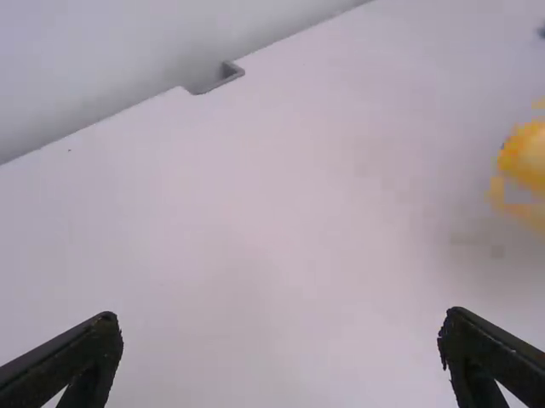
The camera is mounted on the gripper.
> how much further is the point at column 158, row 68 than the point at column 237, row 389 from the cam
Tell me briefly.
Around 175 millimetres, I think.
> how much further is the point at column 18, row 230 than the point at column 235, row 301 from the cam
Tell me briefly.
Around 32 millimetres, I think.
> how much further is the point at column 33, row 201 than the point at column 248, row 367 from the cam
Tell me briefly.
Around 72 millimetres, I think.
> At what distance from the camera does the point at column 155, row 86 appear? Answer in a sentence.
Its depth is about 352 millimetres.
> Give me the direct distance from the point at column 158, row 68 to the point at column 33, row 201. Answer in a sentence.
That's roughly 180 millimetres.
